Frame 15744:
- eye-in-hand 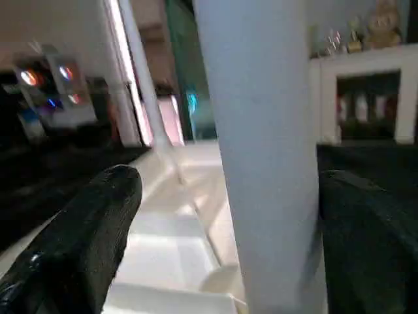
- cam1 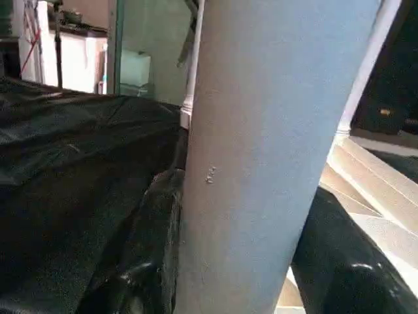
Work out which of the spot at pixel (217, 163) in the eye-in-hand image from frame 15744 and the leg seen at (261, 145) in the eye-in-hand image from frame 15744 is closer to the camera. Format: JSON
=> {"result": "leg seen at (261, 145) in the eye-in-hand image from frame 15744"}
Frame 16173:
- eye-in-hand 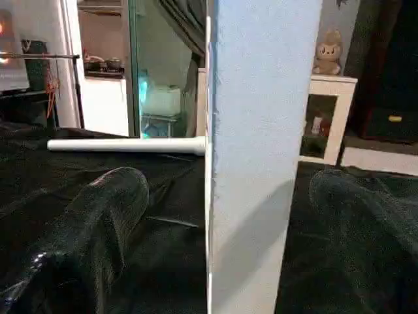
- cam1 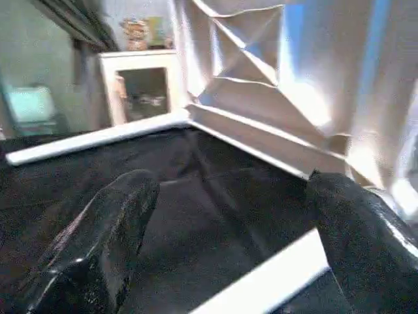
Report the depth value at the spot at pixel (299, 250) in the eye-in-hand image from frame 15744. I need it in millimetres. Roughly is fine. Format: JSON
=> {"result_mm": 96}
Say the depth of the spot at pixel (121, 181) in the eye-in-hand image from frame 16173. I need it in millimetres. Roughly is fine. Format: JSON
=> {"result_mm": 87}
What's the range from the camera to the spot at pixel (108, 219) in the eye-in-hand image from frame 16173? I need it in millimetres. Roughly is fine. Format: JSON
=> {"result_mm": 74}
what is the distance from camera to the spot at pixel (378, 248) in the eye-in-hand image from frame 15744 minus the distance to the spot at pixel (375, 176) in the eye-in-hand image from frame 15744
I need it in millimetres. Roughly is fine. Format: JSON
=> {"result_mm": -277}
